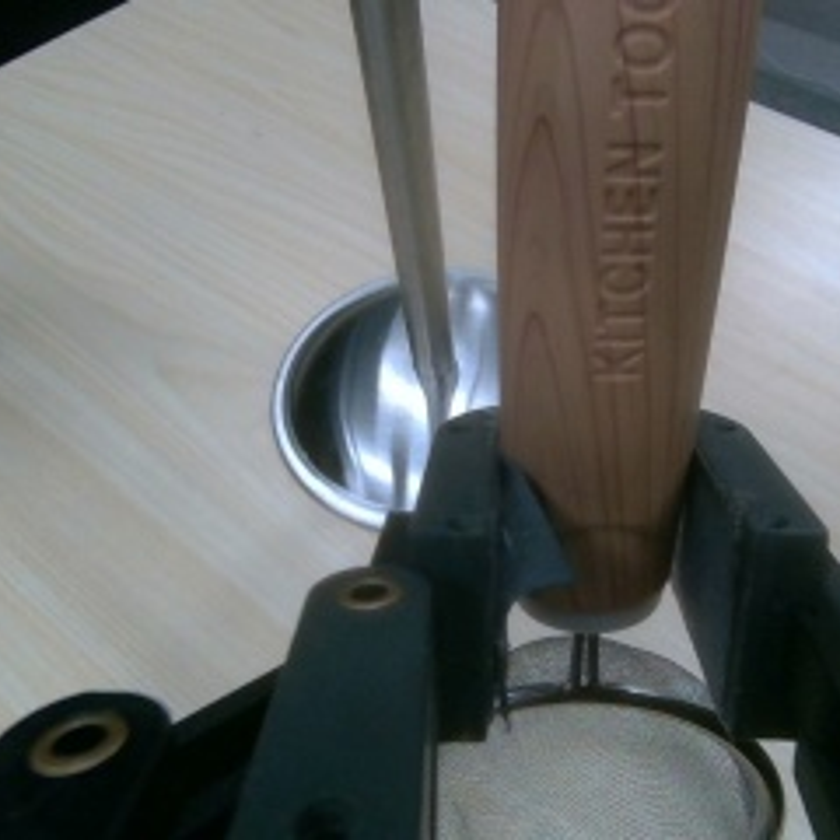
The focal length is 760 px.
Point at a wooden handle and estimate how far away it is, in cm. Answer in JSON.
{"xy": [624, 71], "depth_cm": 6.9}
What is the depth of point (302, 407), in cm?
34.7
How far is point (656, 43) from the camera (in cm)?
6.8
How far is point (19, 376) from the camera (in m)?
0.361
